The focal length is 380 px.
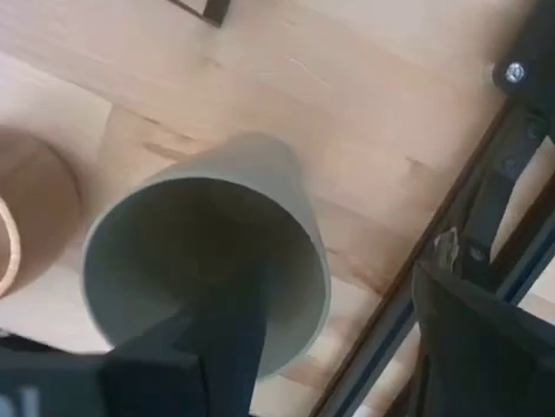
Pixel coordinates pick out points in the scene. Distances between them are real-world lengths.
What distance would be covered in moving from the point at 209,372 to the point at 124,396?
0.024 metres

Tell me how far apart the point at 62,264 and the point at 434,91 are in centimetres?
26.3

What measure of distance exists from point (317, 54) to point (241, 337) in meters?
0.180

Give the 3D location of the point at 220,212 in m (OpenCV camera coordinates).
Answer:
(-0.035, 0.002, 0.241)

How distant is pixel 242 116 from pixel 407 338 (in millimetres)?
186

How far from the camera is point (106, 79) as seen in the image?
0.743 feet

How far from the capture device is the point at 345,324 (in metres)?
0.275

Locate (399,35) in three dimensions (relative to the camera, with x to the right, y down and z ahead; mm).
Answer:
(69, -97, 210)

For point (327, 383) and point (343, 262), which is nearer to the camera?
point (343, 262)

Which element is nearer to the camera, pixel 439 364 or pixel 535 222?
pixel 439 364

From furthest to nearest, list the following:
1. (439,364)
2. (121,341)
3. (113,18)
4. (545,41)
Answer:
(113,18) > (545,41) > (121,341) > (439,364)

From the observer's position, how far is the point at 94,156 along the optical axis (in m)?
0.242

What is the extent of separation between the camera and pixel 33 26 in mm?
219

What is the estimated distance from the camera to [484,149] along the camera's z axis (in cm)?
21.7

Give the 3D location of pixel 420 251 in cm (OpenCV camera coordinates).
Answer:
(9.3, 2.8, 24.3)

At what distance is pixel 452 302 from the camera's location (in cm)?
8.0

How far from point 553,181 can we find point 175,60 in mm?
235

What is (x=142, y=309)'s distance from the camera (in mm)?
142

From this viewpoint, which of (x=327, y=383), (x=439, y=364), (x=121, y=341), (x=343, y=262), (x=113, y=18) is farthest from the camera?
(x=327, y=383)

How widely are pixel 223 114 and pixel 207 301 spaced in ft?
0.560

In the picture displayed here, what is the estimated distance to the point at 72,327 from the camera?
11.25 inches

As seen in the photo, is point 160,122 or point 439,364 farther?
point 160,122

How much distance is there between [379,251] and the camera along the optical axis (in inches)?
10.03
